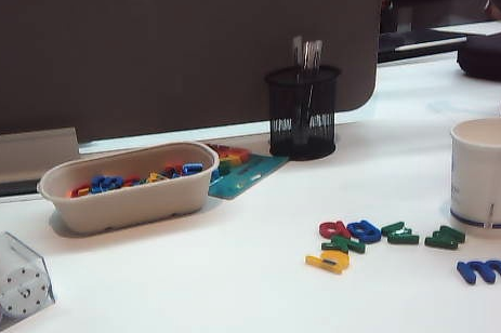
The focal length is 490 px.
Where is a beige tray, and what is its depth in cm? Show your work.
Position in the image: (148, 202)
Opposite edges: (52, 202), (211, 173)
Size in the image = √((211 − 52)² + (202 − 173)²) = 162 px
True size ≈ 15.9 cm
Depth = focal length × true size ÷ size in the image = 490 × 15.9 ÷ 162 = 48.1 cm
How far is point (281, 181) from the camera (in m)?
0.573
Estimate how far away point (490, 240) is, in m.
0.413
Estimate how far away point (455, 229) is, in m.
0.425
